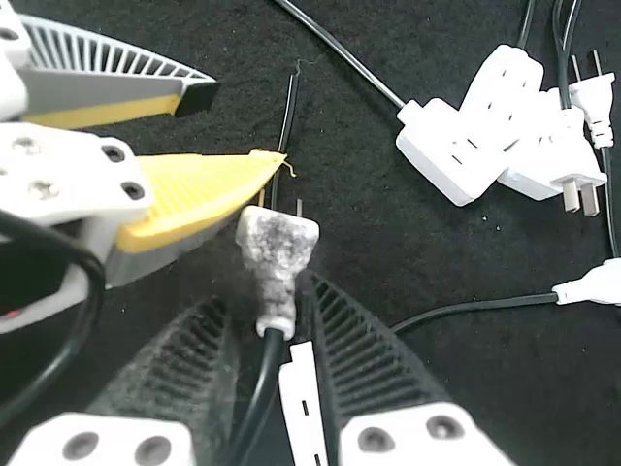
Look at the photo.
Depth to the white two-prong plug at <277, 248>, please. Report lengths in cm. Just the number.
12.5
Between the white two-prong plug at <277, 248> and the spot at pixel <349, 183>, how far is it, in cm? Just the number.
10.8
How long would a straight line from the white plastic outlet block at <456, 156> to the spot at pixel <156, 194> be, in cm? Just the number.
15.0
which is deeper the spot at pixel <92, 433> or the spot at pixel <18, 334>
spot at pixel <18, 334>
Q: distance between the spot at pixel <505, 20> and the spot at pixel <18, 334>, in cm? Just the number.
29.6
